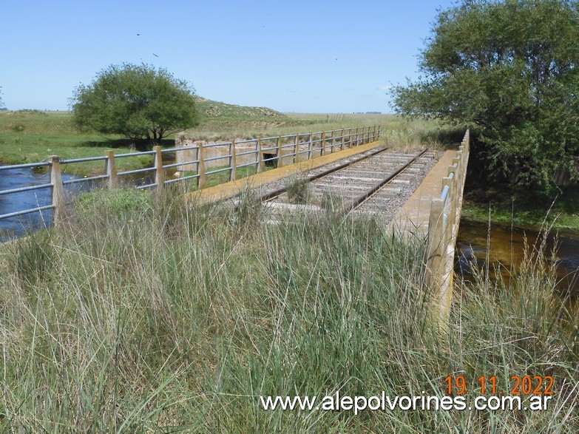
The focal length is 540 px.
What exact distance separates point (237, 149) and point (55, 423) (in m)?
31.4

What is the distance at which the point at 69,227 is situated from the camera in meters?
5.06

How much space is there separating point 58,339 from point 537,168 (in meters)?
22.5

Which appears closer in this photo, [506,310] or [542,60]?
[506,310]

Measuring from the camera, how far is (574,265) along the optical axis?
14508 millimetres

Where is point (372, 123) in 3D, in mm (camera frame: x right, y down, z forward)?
(6381, -7178, 41625)

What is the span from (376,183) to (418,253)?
361 inches

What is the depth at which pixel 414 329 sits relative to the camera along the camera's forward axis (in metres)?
2.70

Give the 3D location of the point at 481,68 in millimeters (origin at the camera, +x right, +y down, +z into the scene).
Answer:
(8913, -6890, 25047)

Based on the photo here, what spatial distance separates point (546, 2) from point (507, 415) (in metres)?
25.3

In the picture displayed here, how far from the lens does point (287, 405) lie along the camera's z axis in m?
2.33

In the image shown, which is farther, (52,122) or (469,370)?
(52,122)

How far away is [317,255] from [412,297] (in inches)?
32.5

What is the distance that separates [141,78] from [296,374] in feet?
151

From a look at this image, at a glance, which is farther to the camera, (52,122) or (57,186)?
(52,122)

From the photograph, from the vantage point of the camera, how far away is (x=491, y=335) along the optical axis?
102 inches

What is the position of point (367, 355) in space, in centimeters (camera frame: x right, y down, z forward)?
(37, 67, 260)

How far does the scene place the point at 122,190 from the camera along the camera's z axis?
718 centimetres

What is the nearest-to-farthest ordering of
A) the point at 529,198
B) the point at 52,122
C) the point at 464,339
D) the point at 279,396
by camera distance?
1. the point at 279,396
2. the point at 464,339
3. the point at 529,198
4. the point at 52,122

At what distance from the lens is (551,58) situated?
77.5 ft

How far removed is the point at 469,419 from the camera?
2090mm

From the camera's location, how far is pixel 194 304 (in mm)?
3209

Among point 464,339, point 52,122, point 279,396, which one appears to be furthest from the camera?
point 52,122
